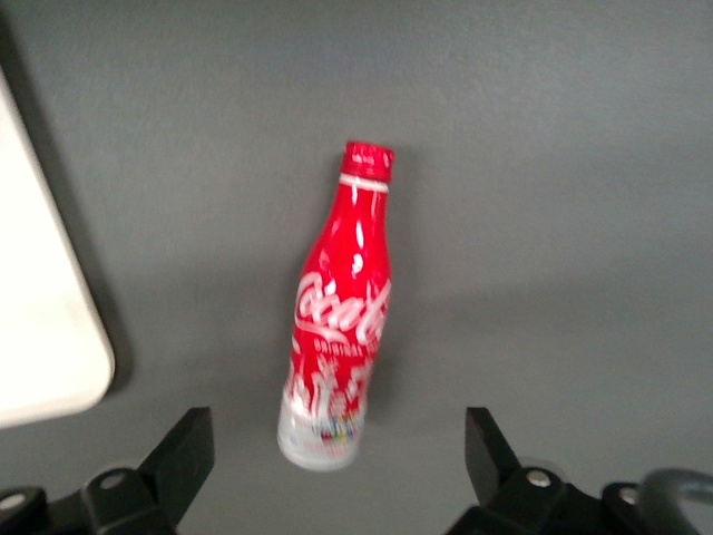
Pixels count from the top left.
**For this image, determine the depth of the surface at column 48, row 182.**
25 centimeters

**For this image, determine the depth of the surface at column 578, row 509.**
9 centimeters

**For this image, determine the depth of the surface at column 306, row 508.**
31 centimeters

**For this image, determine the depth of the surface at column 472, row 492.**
31 centimeters

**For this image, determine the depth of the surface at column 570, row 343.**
28 centimeters

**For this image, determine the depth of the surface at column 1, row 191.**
25 centimeters

